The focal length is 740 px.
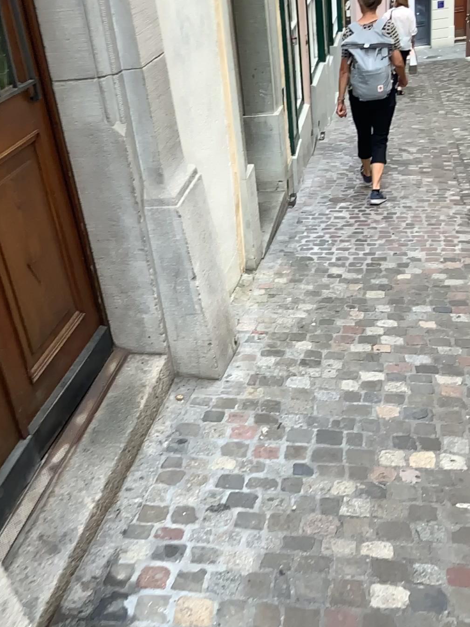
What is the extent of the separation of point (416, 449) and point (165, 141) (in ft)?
4.83

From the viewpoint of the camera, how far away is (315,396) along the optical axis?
296cm

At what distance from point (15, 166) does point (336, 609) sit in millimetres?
1631

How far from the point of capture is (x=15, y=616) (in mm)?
1493

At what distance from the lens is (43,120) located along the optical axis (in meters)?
2.55

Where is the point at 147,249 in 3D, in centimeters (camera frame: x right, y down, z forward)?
(-34, -25, 292)

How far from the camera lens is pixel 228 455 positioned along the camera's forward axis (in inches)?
103

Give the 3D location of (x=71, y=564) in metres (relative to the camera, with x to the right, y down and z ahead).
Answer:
(-0.47, 0.73, 2.12)

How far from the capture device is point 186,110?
11.2 ft

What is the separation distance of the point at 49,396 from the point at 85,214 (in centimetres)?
72

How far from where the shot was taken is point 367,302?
3.90 m

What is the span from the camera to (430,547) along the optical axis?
6.96 feet

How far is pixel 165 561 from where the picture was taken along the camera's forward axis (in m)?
2.15

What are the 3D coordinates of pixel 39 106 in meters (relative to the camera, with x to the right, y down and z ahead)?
(-0.66, -0.70, 2.53)

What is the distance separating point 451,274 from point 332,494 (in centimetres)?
223

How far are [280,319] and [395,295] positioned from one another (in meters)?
0.69

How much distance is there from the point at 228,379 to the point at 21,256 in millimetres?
1068

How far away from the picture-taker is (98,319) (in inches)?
119
